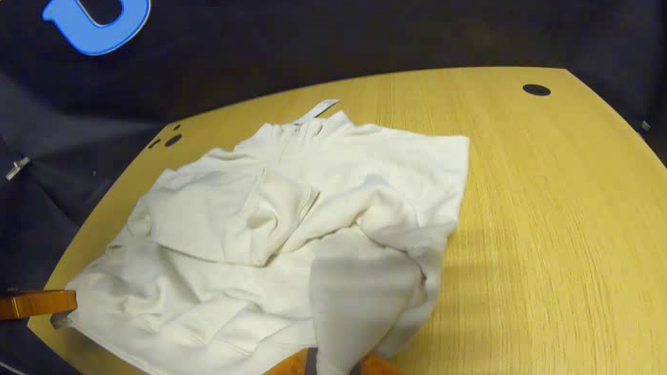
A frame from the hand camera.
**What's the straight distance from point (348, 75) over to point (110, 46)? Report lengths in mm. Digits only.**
556

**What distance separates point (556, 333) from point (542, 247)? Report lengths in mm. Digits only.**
101

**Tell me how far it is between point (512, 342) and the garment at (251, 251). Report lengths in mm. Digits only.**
285

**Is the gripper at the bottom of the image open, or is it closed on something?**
The gripper at the bottom appears to be closed on a portion of white fabric.

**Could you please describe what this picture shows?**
A crumpled white garment lies on a light wooden table in front of a dark backdrop, with orange gripper parts visible at the lower edges of the image.

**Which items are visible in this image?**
A white garment, a wooden table, orange gripper parts, a dark backdrop and a blue shape on the backdrop are visible.

